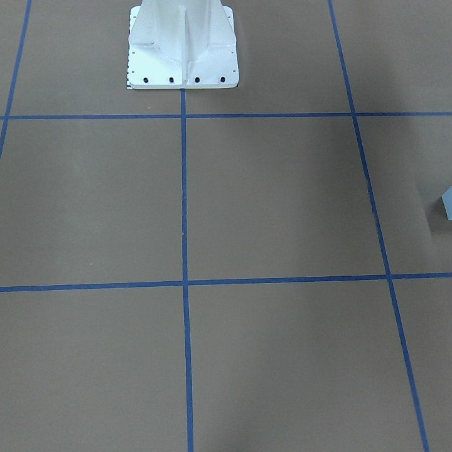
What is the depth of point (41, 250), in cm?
84.8
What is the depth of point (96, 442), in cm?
71.7
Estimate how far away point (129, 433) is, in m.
0.721
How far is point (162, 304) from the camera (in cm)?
81.5
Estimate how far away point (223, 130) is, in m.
0.985
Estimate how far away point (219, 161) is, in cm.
95.5
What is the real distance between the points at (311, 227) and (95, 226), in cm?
44.2
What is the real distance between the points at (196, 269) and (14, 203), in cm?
39.5
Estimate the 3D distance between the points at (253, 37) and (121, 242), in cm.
64.2
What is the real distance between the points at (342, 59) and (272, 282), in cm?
61.9
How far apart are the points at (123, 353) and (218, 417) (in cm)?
20.1
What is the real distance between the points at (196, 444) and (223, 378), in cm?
11.4
